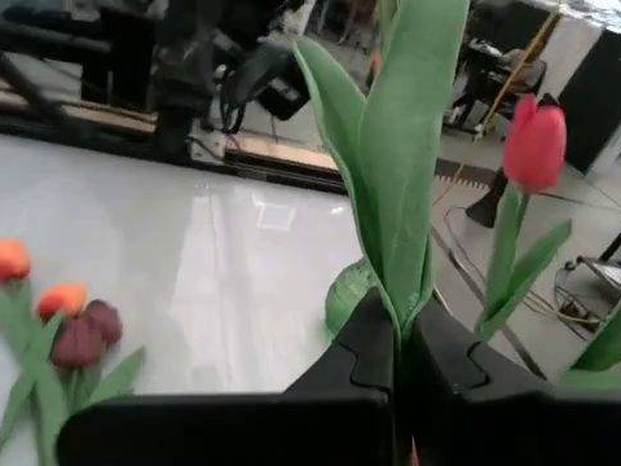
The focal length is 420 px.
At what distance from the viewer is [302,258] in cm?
61.7

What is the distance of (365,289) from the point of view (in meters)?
0.472

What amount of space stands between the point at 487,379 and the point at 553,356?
2.429 metres

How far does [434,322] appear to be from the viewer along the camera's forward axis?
0.080 meters

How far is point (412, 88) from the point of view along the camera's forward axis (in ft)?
0.294

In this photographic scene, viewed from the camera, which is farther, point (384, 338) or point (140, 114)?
point (140, 114)

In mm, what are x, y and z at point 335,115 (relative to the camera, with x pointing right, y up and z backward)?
(6, 27, -97)

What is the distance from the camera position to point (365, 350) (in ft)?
0.227

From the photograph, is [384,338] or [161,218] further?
[161,218]

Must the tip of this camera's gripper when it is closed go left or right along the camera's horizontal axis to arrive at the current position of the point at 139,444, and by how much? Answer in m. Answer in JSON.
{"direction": "left", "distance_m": 0.037}

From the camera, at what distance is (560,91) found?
4.948 meters

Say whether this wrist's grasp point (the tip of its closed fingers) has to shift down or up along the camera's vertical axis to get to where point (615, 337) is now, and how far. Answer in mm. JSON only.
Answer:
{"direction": "down", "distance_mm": 27}

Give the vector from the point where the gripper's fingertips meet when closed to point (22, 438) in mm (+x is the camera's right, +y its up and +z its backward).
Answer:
(-236, -134, -226)

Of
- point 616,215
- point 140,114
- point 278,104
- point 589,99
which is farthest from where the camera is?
point 589,99

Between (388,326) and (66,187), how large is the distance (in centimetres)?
61.5

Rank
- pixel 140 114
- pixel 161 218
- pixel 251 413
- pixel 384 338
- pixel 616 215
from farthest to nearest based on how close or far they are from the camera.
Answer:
1. pixel 616 215
2. pixel 140 114
3. pixel 161 218
4. pixel 384 338
5. pixel 251 413

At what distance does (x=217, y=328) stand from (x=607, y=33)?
5.936m

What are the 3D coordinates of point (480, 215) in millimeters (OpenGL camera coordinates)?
(1362, 140, -3217)

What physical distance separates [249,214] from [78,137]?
275 mm

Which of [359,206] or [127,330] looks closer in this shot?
[359,206]

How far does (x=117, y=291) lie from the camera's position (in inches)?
18.52

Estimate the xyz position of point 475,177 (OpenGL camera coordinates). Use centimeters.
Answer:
(164.0, 54.6, -400.0)

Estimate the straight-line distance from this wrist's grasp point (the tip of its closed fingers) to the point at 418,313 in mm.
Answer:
23

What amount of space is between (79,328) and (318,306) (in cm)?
26.7

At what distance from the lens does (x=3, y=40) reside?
0.826m

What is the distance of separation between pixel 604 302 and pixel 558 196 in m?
1.836

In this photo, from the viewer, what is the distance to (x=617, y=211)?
14.102 ft
